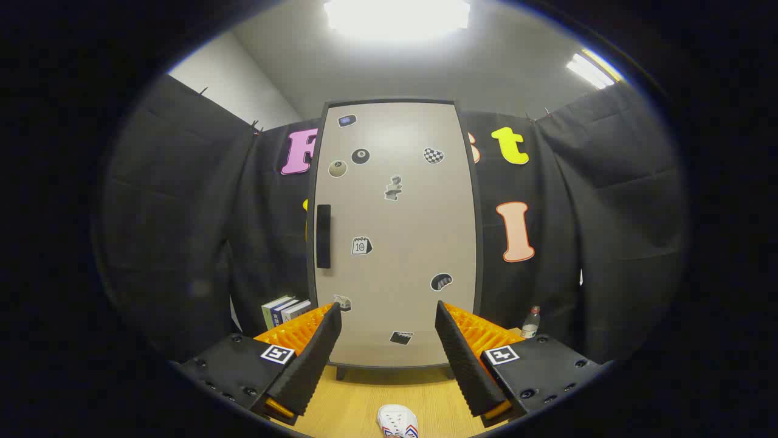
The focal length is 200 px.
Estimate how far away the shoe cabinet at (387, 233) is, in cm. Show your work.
Real span ≈ 34.8 cm
Opposite edges: (311, 236), (476, 231)
Span in pixels = √((476 - 311)² + (236 - 231)²) = 165 px
Depth = focal length · real span / span in pixels = 200 · 34.8 / 165 = 42.2 cm
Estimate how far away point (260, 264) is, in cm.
85.5
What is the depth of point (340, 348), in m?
0.390
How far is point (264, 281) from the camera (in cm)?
84.1
